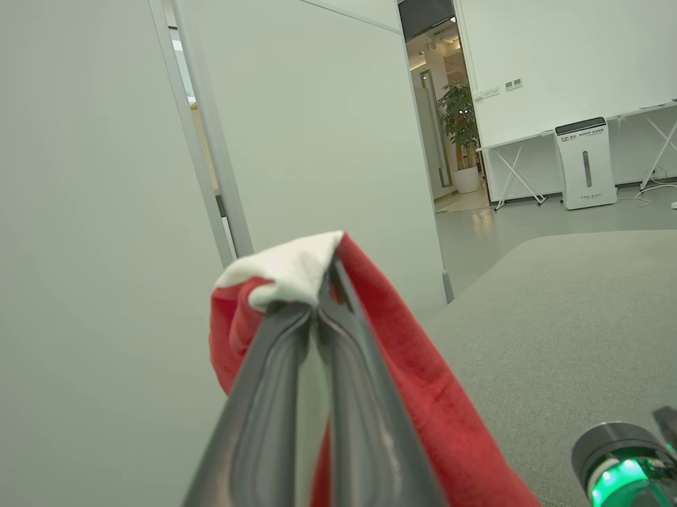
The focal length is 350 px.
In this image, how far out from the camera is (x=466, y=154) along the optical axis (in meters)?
4.893

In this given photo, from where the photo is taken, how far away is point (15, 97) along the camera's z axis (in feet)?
1.447

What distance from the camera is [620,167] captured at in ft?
10.679

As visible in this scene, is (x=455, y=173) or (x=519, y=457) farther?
(x=455, y=173)

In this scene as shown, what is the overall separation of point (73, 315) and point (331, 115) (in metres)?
0.805

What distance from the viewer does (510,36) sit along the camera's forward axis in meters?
3.232

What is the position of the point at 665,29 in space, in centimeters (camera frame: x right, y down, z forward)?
(250.2, -171.5, 265.1)

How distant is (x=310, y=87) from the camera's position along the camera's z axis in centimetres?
92.3

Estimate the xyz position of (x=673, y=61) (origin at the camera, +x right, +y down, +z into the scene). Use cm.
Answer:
(258.5, -148.3, 270.4)

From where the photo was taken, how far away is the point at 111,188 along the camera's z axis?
0.548m

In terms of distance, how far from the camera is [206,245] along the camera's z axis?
689mm

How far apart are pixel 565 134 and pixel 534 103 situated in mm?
496

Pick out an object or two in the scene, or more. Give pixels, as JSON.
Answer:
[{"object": "red shirt", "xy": [409, 366]}]

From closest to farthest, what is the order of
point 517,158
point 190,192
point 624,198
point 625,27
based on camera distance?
point 190,192
point 625,27
point 624,198
point 517,158

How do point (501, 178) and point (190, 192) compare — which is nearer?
point (190, 192)

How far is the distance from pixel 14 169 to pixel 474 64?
3970mm

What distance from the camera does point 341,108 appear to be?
102.7cm

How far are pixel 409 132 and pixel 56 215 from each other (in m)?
1.178
